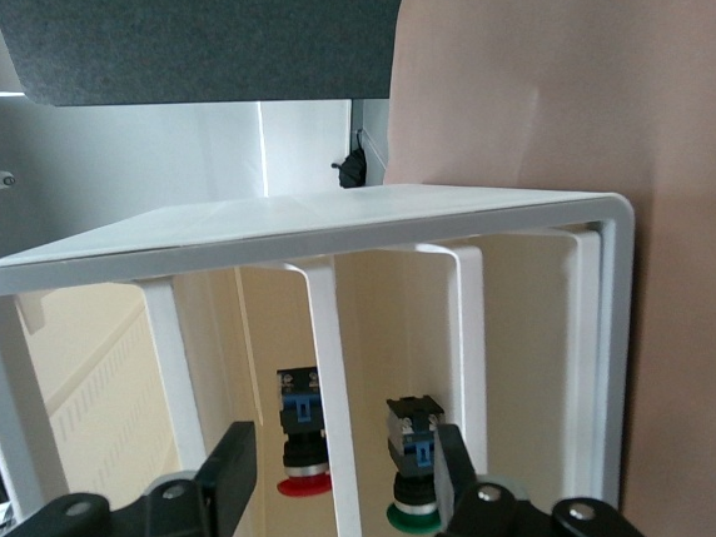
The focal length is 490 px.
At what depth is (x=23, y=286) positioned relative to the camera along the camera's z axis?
18.8 cm

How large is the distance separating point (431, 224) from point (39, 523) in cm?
16.1

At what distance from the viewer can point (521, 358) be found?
0.317 meters

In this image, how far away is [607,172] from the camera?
0.257m

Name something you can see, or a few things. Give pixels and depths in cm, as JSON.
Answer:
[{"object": "fronts", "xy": [327, 349], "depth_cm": 21.6}, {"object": "red-capped button", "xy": [303, 439], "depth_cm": 30.4}]

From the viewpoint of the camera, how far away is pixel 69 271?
0.620 ft

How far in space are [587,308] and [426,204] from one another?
3.94 inches

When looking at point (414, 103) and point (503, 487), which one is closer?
point (503, 487)

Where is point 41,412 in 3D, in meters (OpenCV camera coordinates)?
(-0.138, 0.063, 0.213)

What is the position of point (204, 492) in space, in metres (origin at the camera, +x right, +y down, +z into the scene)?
(-0.038, 0.055, 0.119)

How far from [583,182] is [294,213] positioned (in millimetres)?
167

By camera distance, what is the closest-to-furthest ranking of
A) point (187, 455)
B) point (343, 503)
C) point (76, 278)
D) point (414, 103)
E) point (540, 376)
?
1. point (76, 278)
2. point (187, 455)
3. point (343, 503)
4. point (540, 376)
5. point (414, 103)

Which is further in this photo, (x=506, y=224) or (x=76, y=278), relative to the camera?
(x=506, y=224)

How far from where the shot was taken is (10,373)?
19.6 cm

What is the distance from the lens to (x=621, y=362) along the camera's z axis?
24.7 centimetres

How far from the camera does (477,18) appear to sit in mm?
385

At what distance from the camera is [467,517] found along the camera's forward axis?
0.334 ft

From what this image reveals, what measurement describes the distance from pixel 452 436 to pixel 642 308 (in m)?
0.152
